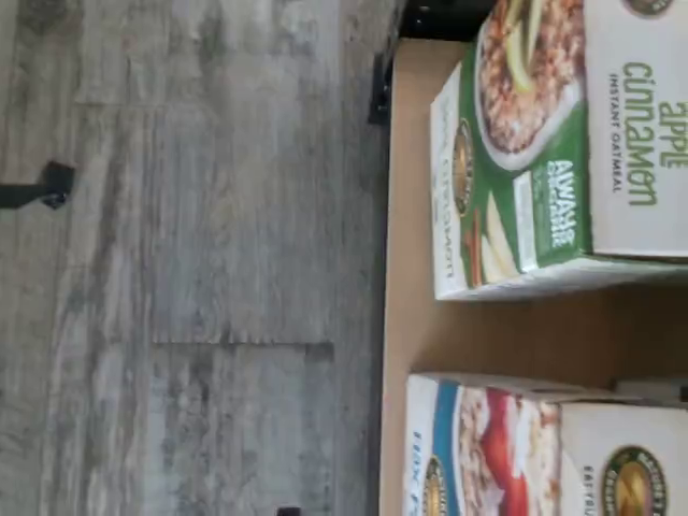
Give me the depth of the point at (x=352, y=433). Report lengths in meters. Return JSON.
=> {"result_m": 0.469}
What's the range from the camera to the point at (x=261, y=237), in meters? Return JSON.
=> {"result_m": 0.484}
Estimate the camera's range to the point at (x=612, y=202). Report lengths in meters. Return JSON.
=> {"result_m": 0.209}
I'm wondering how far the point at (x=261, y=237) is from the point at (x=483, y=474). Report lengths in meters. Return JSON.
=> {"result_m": 0.279}
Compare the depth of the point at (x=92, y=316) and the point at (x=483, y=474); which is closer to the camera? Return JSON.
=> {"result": "point at (x=483, y=474)"}
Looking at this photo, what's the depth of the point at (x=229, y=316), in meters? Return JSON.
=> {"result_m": 0.474}
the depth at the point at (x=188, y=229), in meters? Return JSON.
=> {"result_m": 0.481}
